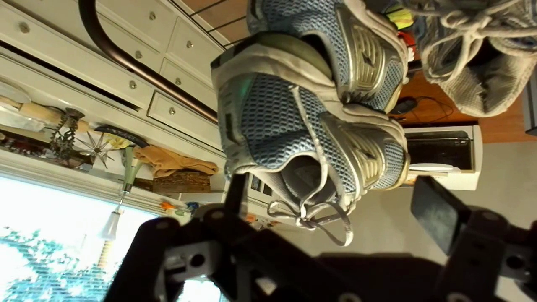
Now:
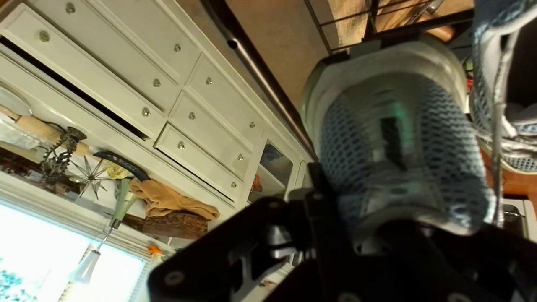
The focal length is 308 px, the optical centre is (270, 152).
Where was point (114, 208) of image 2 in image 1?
[124, 174]
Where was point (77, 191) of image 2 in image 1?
[90, 163]
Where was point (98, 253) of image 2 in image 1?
[118, 213]
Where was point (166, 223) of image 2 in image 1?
[172, 182]
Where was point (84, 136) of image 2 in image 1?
[82, 115]
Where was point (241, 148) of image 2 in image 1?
hidden
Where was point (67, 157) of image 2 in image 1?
[71, 135]
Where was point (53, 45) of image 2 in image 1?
[34, 35]
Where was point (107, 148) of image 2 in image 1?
[105, 122]
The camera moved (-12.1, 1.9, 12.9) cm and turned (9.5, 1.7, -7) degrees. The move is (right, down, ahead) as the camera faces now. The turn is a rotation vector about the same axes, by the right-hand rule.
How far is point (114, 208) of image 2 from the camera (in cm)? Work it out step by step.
Match in image 1: (124, 174)
Lens distortion: small
Corrected for the turn = (124, 174) rotated by (-9.5, -1.7, 7) degrees = (105, 208)
Parallax in x = 105 - 114 = -9 px, too small to triangulate
Depth: about 165.0 cm
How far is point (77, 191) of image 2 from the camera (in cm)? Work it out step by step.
Match in image 1: (90, 163)
Lens distortion: small
Corrected for the turn = (90, 163) rotated by (-9.5, -1.7, 7) degrees = (72, 192)
Parallax in x = 72 - 77 = -5 px, too small to triangulate
Depth: about 165.0 cm
